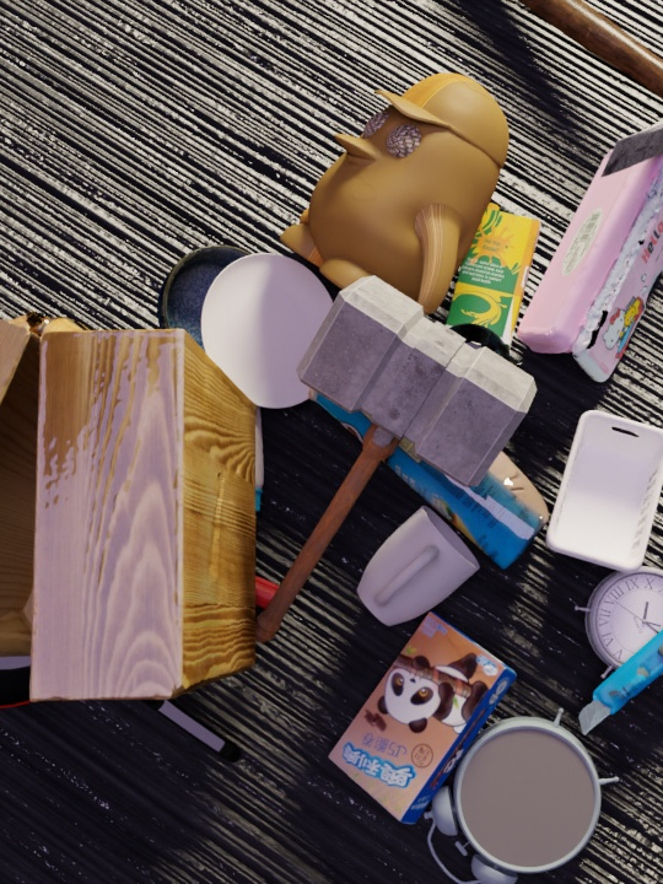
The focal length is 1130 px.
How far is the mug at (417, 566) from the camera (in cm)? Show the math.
Edge pixels: (369, 612), (455, 532)
Physical size parallel to the image plane ~ 9.7 cm
Size in pixels = sqrt((455 - 369)**2 + (612 - 532)**2) = 117 px
Distance = focal length * physical size / size in pixels = 1130 * 9.7 / 117 = 93.7 cm
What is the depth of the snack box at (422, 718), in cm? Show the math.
Edge pixels: (477, 643), (370, 796)
Physical size parallel to the image plane ~ 15.6 cm
Size in pixels = sqrt((477 - 370)**2 + (796 - 643)**2) = 187 px
Distance = focal length * physical size / size in pixels = 1130 * 15.6 / 187 = 94.3 cm
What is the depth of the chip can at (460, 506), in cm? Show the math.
Edge pixels: (315, 395), (507, 568)
Physical size parallel to the image plane ~ 22.1 cm
Size in pixels = sqrt((507 - 315)**2 + (568 - 395)**2) = 258 px
Distance = focal length * physical size / size in pixels = 1130 * 22.1 / 258 = 96.8 cm
